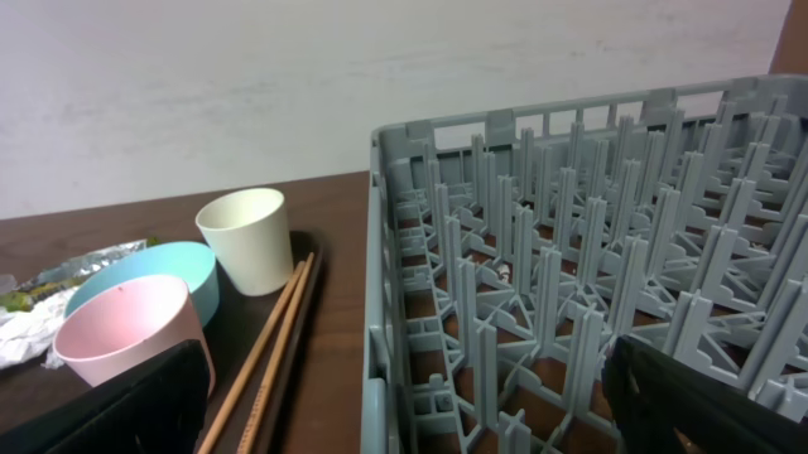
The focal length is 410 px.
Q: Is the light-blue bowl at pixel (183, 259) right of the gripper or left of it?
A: left
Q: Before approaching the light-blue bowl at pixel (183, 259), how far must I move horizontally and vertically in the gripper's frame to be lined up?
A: left 20.7 centimeters, then down 11.9 centimeters
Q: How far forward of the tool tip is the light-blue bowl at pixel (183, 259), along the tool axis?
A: approximately 26.5 centimeters
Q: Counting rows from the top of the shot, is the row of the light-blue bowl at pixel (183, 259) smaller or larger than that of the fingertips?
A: smaller
